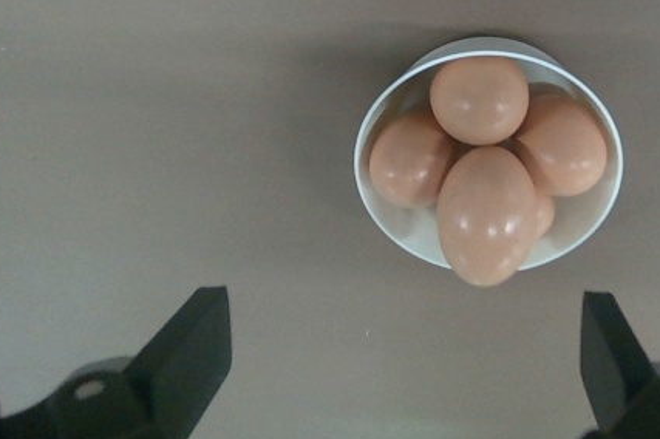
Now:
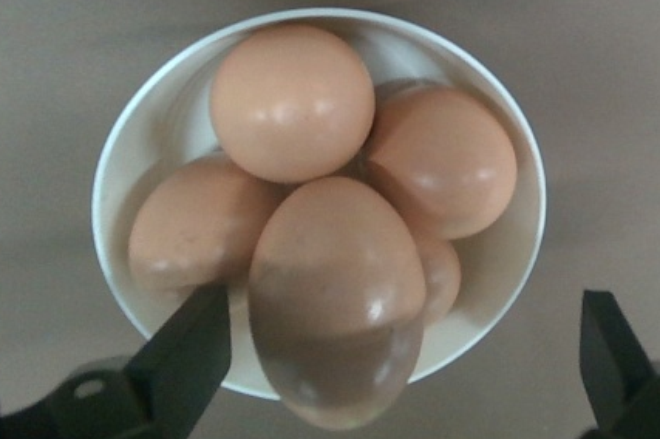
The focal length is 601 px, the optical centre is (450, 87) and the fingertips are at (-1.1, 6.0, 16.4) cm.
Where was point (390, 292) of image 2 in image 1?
[518, 220]
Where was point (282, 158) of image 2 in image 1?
[470, 131]
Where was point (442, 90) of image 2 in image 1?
[570, 103]
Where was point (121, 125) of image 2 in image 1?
[384, 94]
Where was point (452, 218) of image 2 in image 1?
[558, 184]
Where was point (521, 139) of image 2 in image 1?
[613, 147]
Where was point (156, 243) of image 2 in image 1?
[389, 161]
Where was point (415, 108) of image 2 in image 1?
[551, 113]
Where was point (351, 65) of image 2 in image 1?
[519, 82]
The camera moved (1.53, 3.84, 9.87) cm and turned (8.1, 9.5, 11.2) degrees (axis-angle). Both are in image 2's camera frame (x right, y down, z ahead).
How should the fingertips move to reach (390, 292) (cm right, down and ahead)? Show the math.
In image 1: (518, 220)
Lens distortion: small
With the camera's turn undone = (518, 220) rotated by (-8.1, -9.5, -11.2) degrees = (453, 304)
Disparity in x = 453 - 390 = 63 px
Pixels from centre = 453 - 450 = 3 px
Depth = (focal length * move right - pixels from centre * move ahead) / disparity = (601 * 1.53 - 3 * 9.87) / 63 = (919.53 - 29.61) / 63 = 889.92 / 63 = 14.1 cm
Right of the camera = (x - centre x) * depth / focal length = (390 - 450) * 14.1 / 601 = -1.4 cm
Down from the camera = (y - centre y) * depth / focal length = (292 - 87) * 14.1 / 601 = 4.8 cm
Offset = (right, down, depth) - fingertips = (-1.4, 4.8, 14.1) - (-1.1, 6.0, 16.4) = (-0.3, -1.2, -2.3) cm
Between the fingers? maybe
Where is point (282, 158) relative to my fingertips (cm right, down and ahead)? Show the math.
In image 1: (470, 131)
Lens distortion: small
With the camera's turn undone = (470, 131) rotated by (-8.1, -9.5, -11.2) degrees = (387, 223)
Disparity in x = 387 - 282 = 105 px
Pixels from centre = 387 - 450 = -63 px
Depth = (focal length * move right - pixels from centre * move ahead) / disparity = (601 * 1.53 - (-63) * 9.87) / 105 = (919.53 - (-621.81)) / 105 = 1541.34 / 105 = 14.7 cm
Right of the camera = (x - centre x) * depth / focal length = (282 - 450) * 14.7 / 601 = -4.1 cm
Down from the camera = (y - centre y) * depth / focal length = (158 - 87) * 14.7 / 601 = 1.7 cm
Offset = (right, down, depth) - fingertips = (-4.1, 1.7, 14.7) - (-1.1, 6.0, 16.4) = (-3.0, -4.3, -1.7) cm
Between the fingers? no
